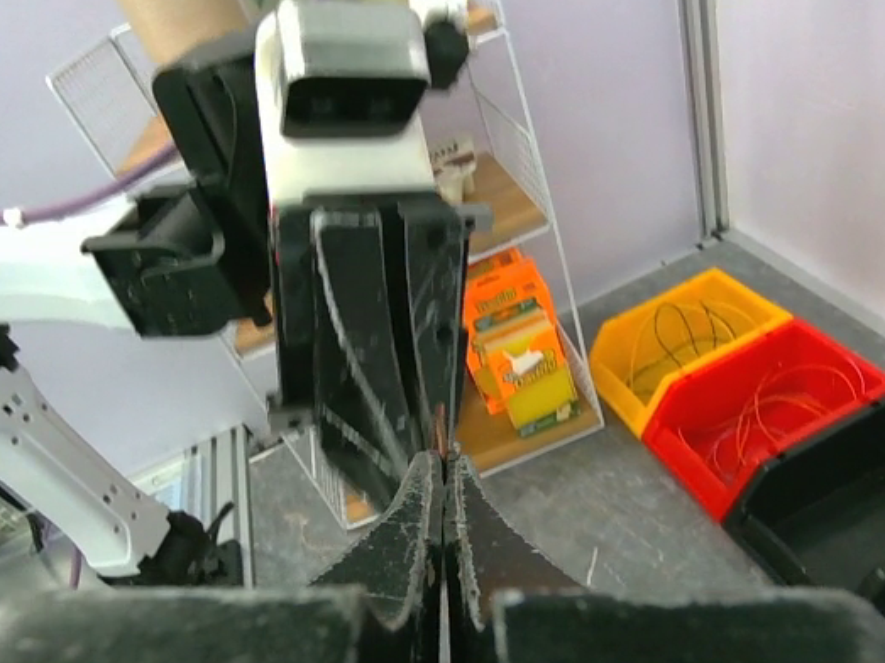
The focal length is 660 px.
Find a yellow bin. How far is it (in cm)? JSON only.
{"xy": [709, 315], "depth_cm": 70.5}
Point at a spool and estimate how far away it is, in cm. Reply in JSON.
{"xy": [175, 16], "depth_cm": 50.6}
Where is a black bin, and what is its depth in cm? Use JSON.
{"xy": [874, 506], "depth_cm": 54.5}
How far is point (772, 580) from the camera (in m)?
0.524
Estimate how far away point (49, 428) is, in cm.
49.6
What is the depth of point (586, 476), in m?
0.665
